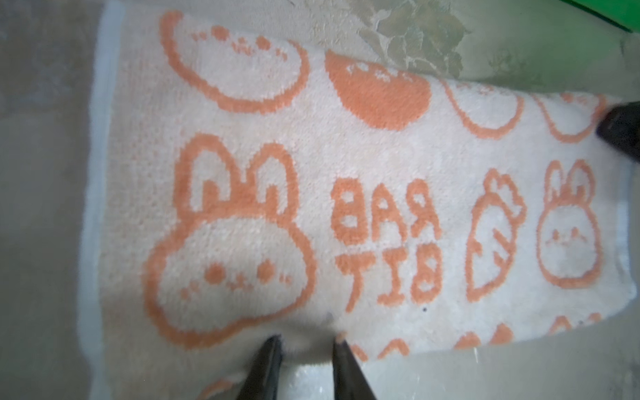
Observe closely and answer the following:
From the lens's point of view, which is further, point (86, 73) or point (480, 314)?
point (480, 314)

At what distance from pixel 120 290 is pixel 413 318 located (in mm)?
105

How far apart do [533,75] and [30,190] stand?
1.088 feet

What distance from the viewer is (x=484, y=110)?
0.118m

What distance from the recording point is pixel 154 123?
0.215 ft

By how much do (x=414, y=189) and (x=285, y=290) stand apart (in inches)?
2.60

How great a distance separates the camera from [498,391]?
6.18 inches

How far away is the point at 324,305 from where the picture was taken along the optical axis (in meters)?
0.086

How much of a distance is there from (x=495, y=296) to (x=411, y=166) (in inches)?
3.01

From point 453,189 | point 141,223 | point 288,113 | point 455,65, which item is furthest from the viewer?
point 455,65

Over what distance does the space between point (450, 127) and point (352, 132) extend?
0.052 metres

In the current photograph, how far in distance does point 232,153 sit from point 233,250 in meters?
0.029

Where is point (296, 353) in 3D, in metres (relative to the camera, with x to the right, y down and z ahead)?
(-0.010, 0.056, 0.092)

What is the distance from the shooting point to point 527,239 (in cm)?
13.0

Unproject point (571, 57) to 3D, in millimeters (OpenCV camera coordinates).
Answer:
(252, -134, 247)

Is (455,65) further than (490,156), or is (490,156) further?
(455,65)

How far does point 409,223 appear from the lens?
10.1 centimetres

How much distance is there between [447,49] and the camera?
0.553ft

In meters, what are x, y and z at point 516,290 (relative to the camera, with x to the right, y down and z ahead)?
(0.101, 0.044, 0.129)

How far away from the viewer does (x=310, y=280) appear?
0.271 ft

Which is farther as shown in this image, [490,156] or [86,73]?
[490,156]

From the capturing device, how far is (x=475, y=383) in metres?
0.150

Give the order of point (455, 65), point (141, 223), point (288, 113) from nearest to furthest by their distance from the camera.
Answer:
point (141, 223) → point (288, 113) → point (455, 65)
